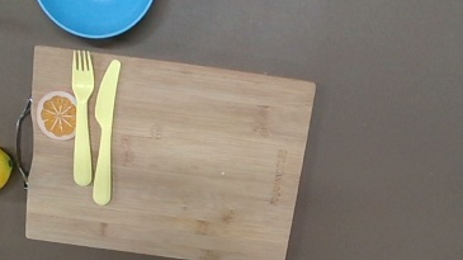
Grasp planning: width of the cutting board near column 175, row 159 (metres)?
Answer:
0.326m
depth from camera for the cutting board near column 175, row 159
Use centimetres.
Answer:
59.6cm
